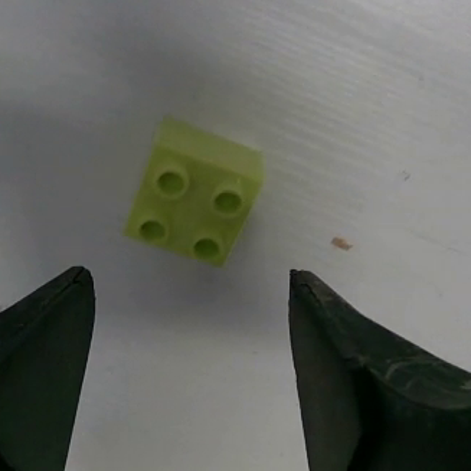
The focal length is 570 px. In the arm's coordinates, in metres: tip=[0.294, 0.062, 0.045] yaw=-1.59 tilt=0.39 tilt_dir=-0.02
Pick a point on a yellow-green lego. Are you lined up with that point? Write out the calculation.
Yellow-green lego: pixel (202, 177)
Spot straight below the gripper: (191, 251)
Error right in the image ≈ 0.004 m
Error up in the image ≈ 0.022 m
Image right, in the arm's axes = (cos(yaw), sin(yaw)) = (cos(-1.59), sin(-1.59)) = (-0.019, -1.000)
Image up, in the arm's axes = (-sin(yaw), cos(yaw)) = (1.000, -0.019)
Move = error right * image right + error up * image up = 0.004 * (-0.019, -1.000) + 0.022 * (1.000, -0.019) = (0.022, -0.004) m
New position = tip + move = (0.294, 0.062) + (0.022, -0.004) = (0.316, 0.058) m
Distance to move = sqrt(0.022^2 + (-0.004)^2) = 0.022 m
Lined up (within 0.02 m)? 0.022 >= 0.02, so no
